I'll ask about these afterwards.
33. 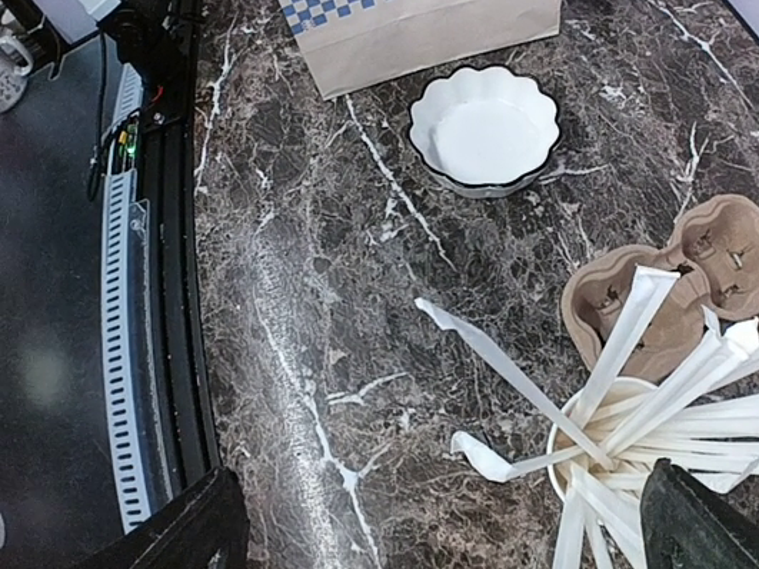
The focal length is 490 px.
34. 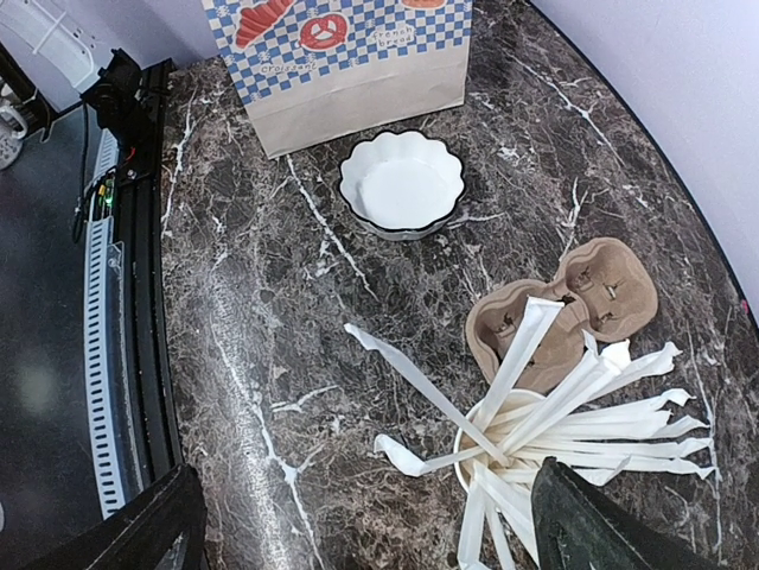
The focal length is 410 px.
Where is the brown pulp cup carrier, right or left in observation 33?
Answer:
Right.
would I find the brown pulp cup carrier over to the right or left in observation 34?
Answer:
Right.
